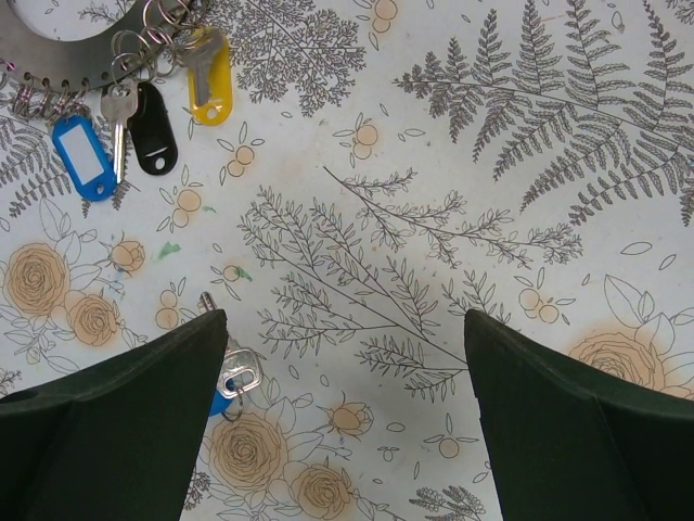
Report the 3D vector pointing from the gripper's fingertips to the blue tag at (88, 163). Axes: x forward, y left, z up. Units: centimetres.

7.0, 13.3, 7.2

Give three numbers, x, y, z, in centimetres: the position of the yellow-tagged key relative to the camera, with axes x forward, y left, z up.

21.1, 6.8, 8.0

